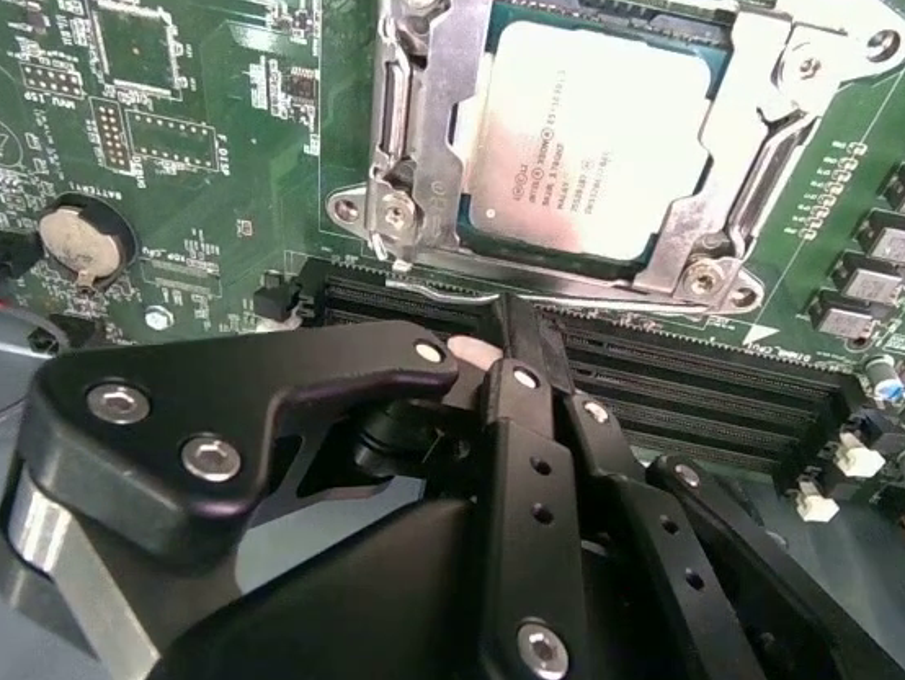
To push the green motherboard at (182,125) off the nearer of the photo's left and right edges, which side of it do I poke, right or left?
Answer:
Right
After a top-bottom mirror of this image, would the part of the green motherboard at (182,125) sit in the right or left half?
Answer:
Left
